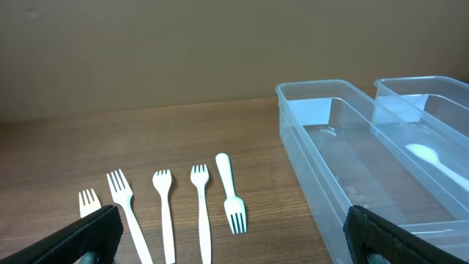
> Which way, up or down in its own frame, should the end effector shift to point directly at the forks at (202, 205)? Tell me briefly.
Move the gripper down.
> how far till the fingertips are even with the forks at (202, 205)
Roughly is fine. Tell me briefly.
It's 7 inches.
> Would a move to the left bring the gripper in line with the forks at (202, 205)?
yes
